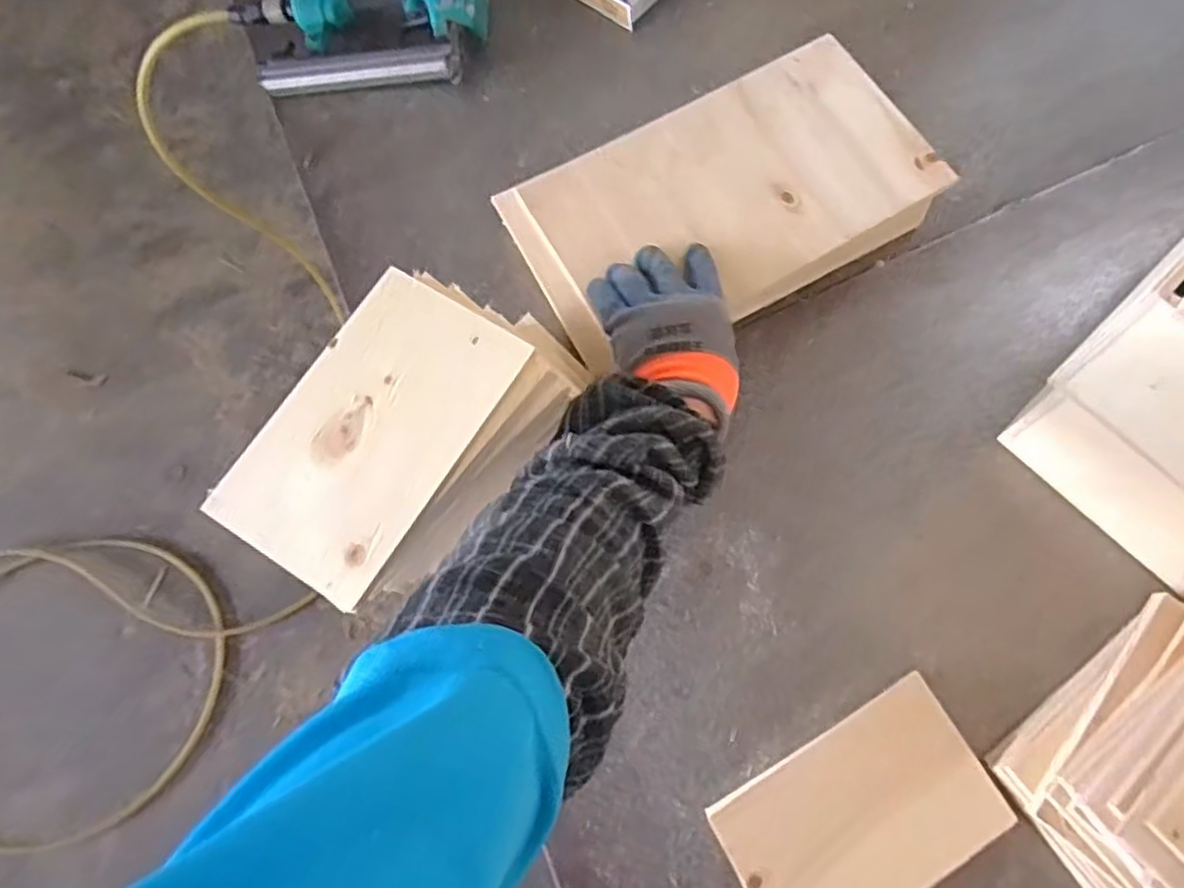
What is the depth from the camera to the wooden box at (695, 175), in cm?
66.3
